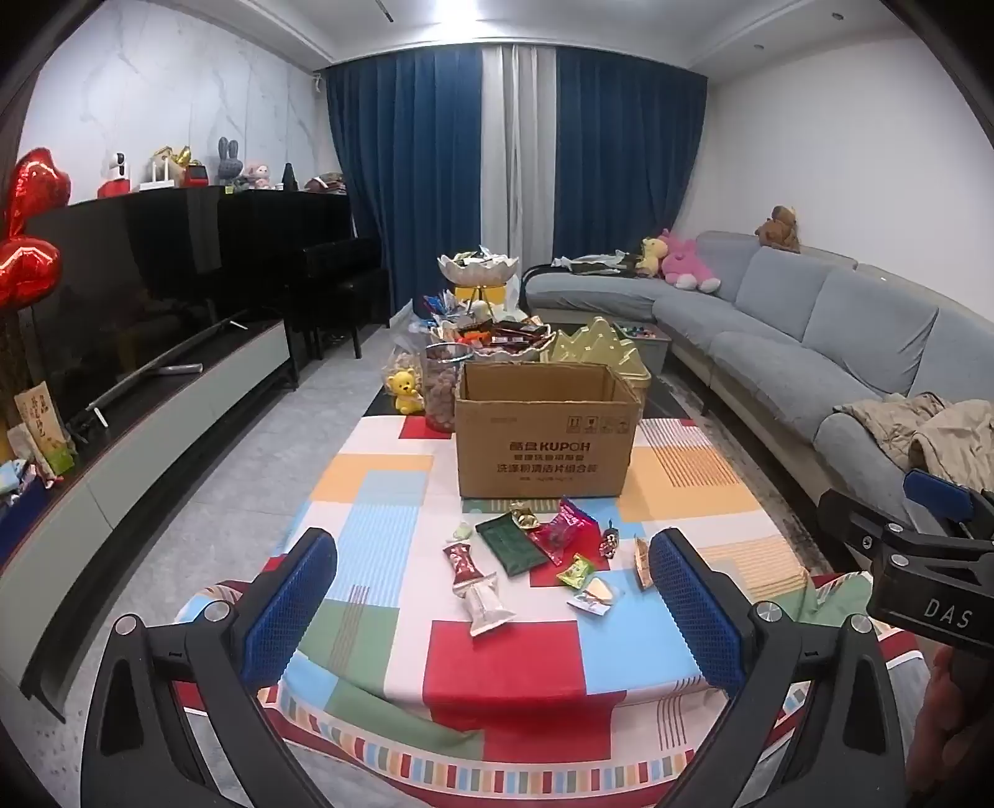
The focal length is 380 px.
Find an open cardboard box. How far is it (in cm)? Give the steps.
Location: (545, 436)
Edges: (455, 431), (635, 431)
Size in pixels = 635 - 455 = 180 px
True size ≈ 23.0 cm
Distance = focal length · true size / size in pixels = 380 · 23.0 / 180 = 48.6 cm
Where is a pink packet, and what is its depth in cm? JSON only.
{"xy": [561, 528], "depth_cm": 43.8}
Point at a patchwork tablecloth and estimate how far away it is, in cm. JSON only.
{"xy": [497, 658], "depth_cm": 32.2}
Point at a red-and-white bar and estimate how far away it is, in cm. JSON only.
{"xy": [461, 562], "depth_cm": 40.9}
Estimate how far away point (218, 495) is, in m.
1.108
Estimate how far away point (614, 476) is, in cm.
50.6
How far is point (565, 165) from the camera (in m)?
2.381
